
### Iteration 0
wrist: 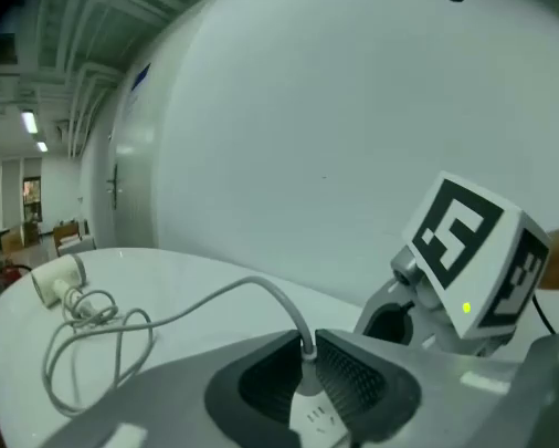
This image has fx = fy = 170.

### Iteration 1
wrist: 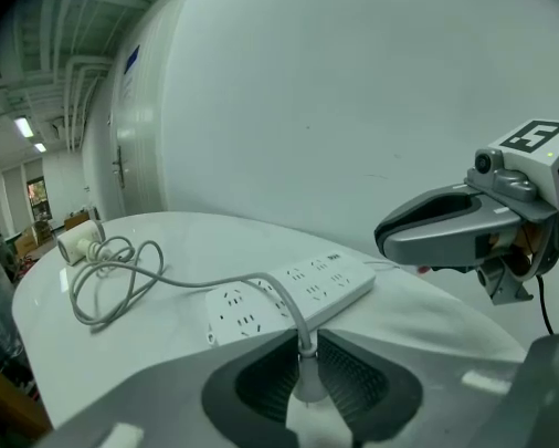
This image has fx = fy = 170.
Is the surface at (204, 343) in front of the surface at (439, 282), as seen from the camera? Yes.
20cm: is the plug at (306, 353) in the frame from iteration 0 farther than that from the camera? No.
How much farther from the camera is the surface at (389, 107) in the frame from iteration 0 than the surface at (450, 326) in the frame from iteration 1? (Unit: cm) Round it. 12cm.
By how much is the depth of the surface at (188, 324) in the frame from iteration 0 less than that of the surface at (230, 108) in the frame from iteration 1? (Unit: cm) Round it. 22cm.
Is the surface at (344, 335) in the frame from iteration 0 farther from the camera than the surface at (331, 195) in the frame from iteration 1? No.
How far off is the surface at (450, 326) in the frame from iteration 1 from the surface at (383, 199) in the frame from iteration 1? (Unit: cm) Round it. About 27cm.
